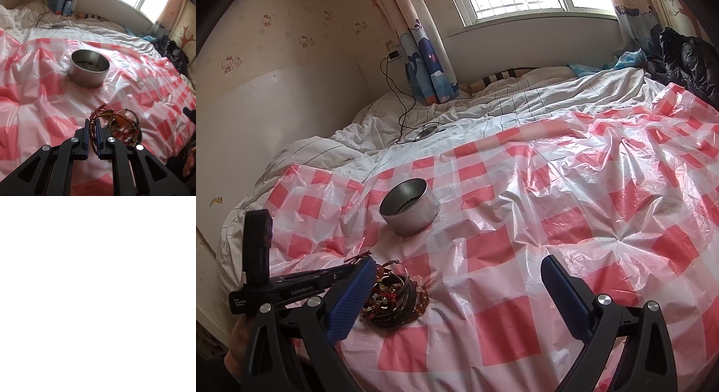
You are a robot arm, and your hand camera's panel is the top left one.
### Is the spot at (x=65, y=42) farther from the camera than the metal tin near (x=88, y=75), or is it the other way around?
the spot at (x=65, y=42)

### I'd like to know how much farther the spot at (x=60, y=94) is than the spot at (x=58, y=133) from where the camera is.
around 2.3 inches

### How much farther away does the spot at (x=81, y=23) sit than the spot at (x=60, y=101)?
around 17.5 inches

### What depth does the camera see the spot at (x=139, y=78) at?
around 11.5 inches

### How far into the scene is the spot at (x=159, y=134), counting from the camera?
around 7.0 inches

